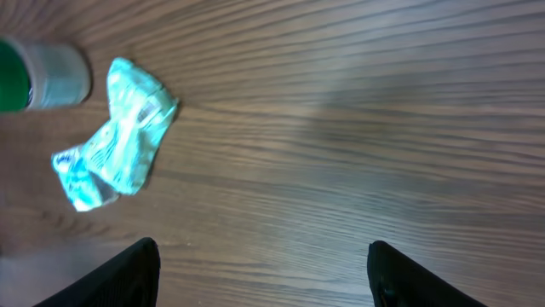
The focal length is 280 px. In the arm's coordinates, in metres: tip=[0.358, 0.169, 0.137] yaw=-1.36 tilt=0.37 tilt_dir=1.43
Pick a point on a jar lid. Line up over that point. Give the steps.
Jar lid: at (14, 75)
Where the gripper would land: (332, 146)
Error right in the image ≈ -0.262 m
Error up in the image ≈ 0.053 m
Image right, in the arm's axes = (cos(yaw), sin(yaw)) = (cos(-1.36), sin(-1.36)) = (0.209, -0.978)
Image up, in the arm's axes = (-sin(yaw), cos(yaw)) = (0.978, 0.209)
Move = error right · image right + error up · image up = -0.262 · (0.209, -0.978) + 0.053 · (0.978, 0.209) = (-0.003, 0.267) m
New position = tip + move = (0.358, 0.169) + (-0.003, 0.267) = (0.355, 0.436) m
Distance to move = √((-0.003)² + 0.267²) = 0.267 m
Lined up to begin with (within 0.02 m)? 0.267 ≥ 0.02, so no
